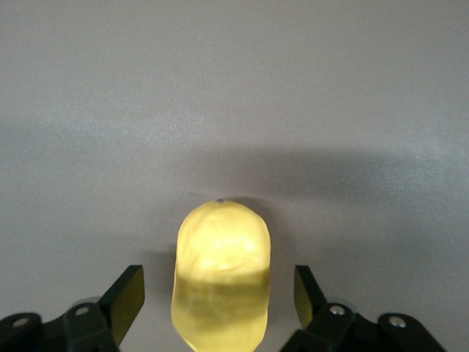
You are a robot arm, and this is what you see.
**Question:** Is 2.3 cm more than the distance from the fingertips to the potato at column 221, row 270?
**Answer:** No.

